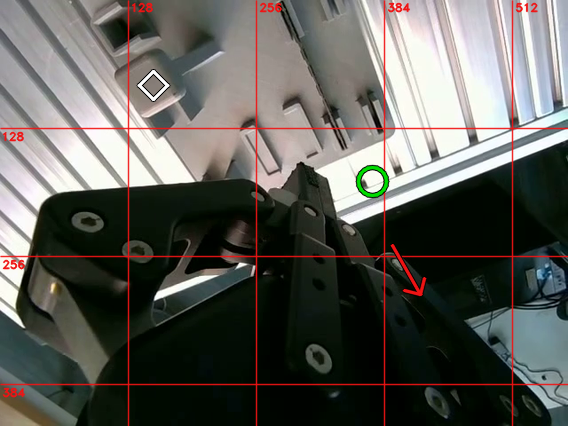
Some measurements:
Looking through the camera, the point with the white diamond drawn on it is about 19.3 cm away.
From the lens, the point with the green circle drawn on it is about 38.1 cm away.
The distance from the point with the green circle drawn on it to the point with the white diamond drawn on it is 25.5 cm.
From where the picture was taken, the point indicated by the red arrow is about 10.5 cm away.
